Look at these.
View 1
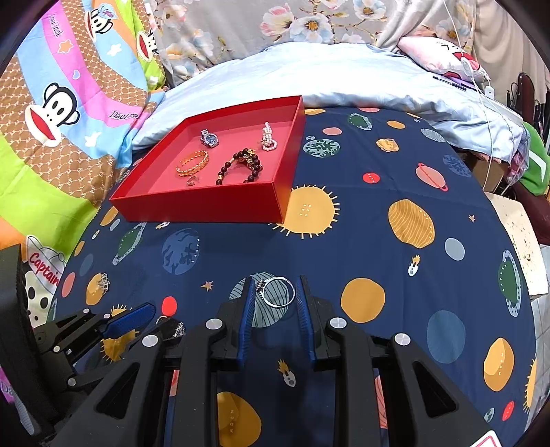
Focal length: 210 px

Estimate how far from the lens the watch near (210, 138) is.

Estimated at 33.5 centimetres.

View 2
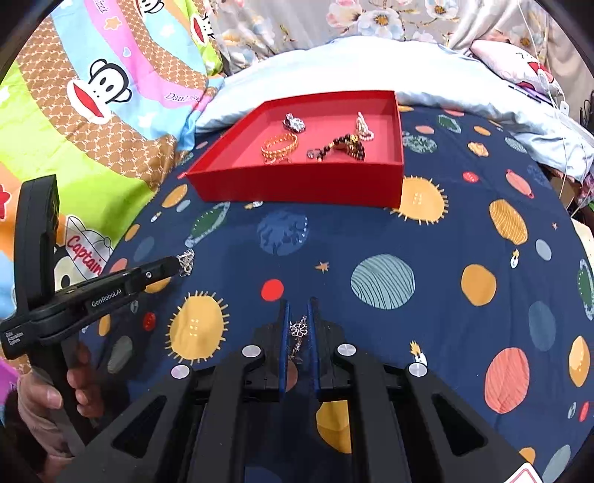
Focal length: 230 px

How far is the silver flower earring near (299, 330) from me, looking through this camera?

15.6 centimetres or so.

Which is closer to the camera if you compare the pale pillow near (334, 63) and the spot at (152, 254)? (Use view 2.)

The spot at (152, 254) is in front.

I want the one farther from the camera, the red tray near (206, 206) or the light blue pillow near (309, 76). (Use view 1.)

It's the light blue pillow.

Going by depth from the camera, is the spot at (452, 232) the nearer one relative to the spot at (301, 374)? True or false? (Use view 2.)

false

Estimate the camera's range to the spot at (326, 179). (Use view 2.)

Approximately 19.6 centimetres.

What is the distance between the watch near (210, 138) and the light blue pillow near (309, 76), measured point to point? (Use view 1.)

34.2 centimetres or so.

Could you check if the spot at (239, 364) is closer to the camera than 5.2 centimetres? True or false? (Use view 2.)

false

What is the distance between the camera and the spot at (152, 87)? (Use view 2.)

Maybe 44.1 centimetres.

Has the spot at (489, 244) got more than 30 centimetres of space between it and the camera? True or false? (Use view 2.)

false

